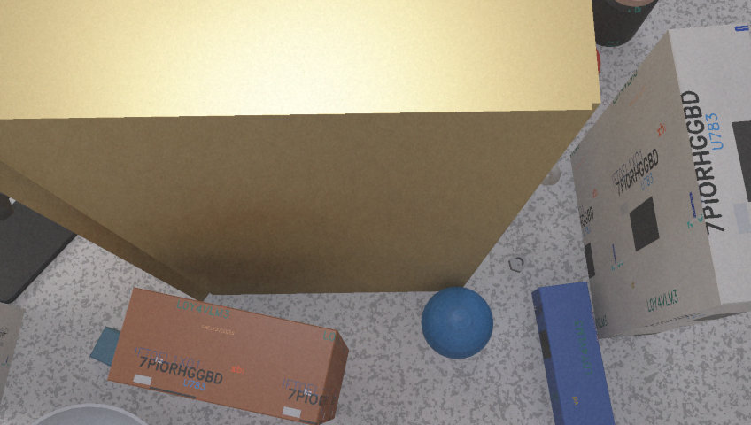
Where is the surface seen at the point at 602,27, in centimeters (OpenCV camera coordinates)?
(22.9, -18.7, 77.9)

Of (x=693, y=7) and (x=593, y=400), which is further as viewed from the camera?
(x=693, y=7)

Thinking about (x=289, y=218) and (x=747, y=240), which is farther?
(x=747, y=240)

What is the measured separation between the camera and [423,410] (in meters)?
0.73

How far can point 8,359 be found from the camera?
73.5 cm

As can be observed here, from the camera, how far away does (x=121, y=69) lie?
28.9 centimetres

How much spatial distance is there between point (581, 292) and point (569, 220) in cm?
8.7

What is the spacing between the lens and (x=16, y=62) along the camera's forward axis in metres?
0.29

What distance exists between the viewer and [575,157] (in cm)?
77.0

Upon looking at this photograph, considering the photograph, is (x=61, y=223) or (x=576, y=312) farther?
(x=576, y=312)

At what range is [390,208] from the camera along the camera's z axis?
0.43m

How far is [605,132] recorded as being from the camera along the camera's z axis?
2.200ft

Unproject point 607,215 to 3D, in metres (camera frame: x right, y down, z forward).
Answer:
(0.206, 0.003, 0.685)

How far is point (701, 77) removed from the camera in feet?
1.68

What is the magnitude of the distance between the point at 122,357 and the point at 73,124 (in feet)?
0.91

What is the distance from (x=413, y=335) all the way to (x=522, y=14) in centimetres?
49.3

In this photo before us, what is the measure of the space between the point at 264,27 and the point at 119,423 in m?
0.52
